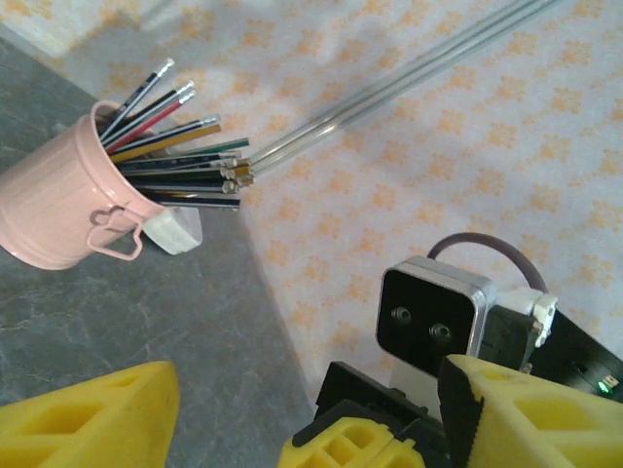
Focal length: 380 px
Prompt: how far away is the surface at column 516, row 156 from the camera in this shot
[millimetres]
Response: ~703 mm.

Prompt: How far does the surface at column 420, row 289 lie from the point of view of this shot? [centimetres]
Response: ~15.6 cm.

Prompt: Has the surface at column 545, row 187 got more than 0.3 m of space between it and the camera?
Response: Yes.

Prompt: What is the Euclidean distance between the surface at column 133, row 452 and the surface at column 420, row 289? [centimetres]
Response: ~11.7 cm.

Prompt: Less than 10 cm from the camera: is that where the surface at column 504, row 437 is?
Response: Yes.

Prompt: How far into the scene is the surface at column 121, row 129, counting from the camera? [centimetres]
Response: ~31.2 cm.

